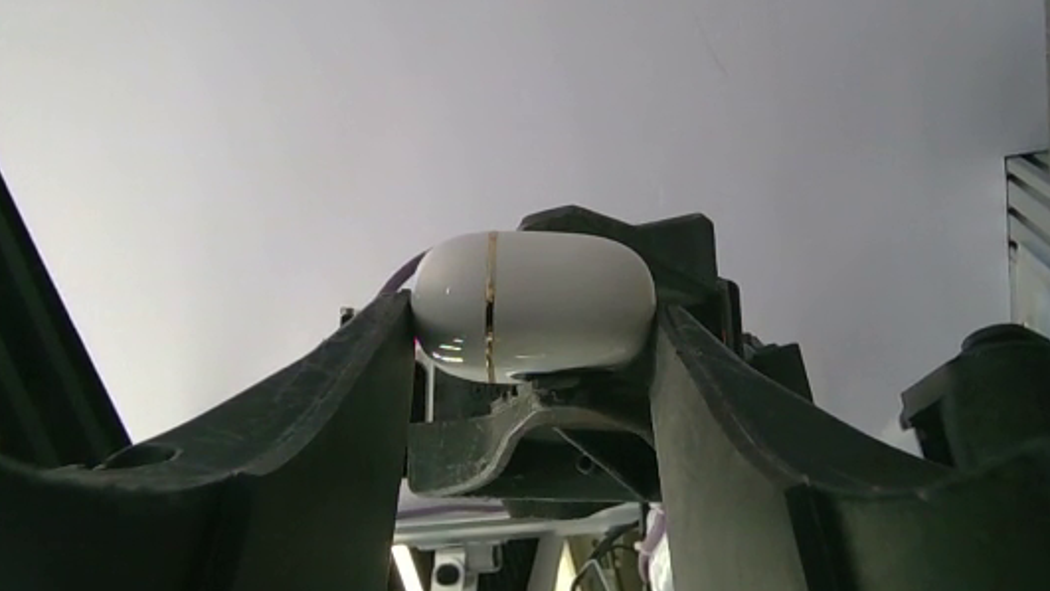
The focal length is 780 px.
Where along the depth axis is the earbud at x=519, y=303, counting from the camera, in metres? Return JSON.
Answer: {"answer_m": 0.136}
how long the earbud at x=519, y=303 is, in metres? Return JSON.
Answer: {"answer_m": 0.044}
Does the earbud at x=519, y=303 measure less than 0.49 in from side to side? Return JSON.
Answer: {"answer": false}
